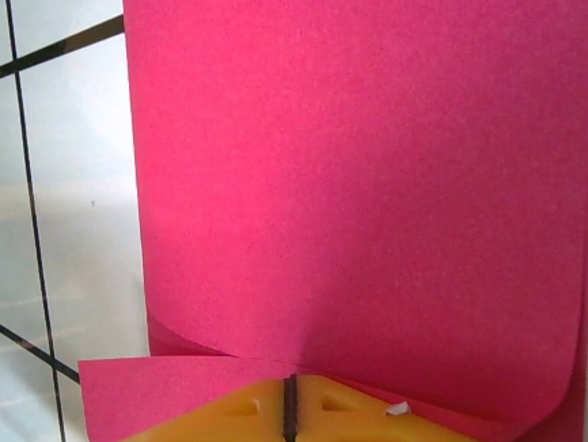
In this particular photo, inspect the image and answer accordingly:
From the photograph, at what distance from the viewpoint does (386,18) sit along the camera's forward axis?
0.072 m

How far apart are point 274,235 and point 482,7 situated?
48 mm

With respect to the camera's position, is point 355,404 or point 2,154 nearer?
point 355,404

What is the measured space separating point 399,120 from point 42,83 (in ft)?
0.407

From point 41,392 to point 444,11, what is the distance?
7.65 inches

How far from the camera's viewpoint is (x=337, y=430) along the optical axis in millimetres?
72

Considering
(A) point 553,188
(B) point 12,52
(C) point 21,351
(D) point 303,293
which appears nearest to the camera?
(A) point 553,188

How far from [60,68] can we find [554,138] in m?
0.131

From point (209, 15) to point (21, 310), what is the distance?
0.501 ft

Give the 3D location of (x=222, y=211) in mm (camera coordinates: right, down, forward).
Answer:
(-14, -2, 103)

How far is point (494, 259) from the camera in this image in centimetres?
6.8

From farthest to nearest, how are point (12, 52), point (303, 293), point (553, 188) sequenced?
point (12, 52)
point (303, 293)
point (553, 188)

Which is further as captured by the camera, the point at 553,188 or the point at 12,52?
the point at 12,52

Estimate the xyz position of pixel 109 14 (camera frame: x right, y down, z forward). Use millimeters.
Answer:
(-43, -48, 123)

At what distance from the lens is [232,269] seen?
0.103 metres

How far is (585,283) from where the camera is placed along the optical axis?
0.201ft

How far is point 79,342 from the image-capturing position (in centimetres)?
16.4

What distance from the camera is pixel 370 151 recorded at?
0.254 feet

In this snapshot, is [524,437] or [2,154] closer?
[524,437]

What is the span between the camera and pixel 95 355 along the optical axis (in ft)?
0.518

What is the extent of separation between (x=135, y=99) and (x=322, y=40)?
55mm

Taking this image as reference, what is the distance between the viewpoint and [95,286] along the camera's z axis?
15.1cm

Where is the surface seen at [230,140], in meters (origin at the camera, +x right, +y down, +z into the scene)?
(-0.012, -0.015, 0.098)
